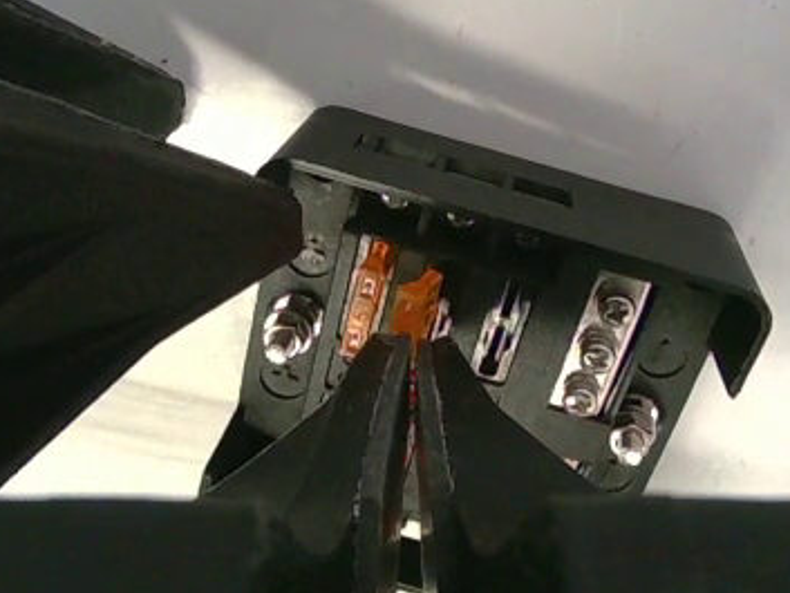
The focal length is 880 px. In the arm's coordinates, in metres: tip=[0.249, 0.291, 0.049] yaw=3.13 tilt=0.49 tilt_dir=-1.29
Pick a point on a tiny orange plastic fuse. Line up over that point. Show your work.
Tiny orange plastic fuse: at (417, 298)
Going straight down, the gripper lands at: (427, 265)
Gap right in the image ≈ 0.003 m
Gap up in the image ≈ 0.007 m, after correcting for the viewing angle (in raw pixels, the point is below the landing spot)
Image right, in the arm's axes = (cos(yaw), sin(yaw)) = (cos(3.13), sin(3.13)) = (-1.000, 0.012)
Image up, in the arm's axes = (-sin(yaw), cos(yaw)) = (-0.012, -1.000)
Move = gap right · image right + gap up · image up = 0.003 · (-1.000, 0.012) + 0.007 · (-0.012, -1.000) = (-0.003, -0.007) m
New position = tip + move = (0.249, 0.291) + (-0.003, -0.007) = (0.246, 0.284) m
Length of the move = √((-0.003)² + (-0.007)²) = 0.008 m
Already lined up (within 0.02 m)? 0.008 < 0.02, so yes
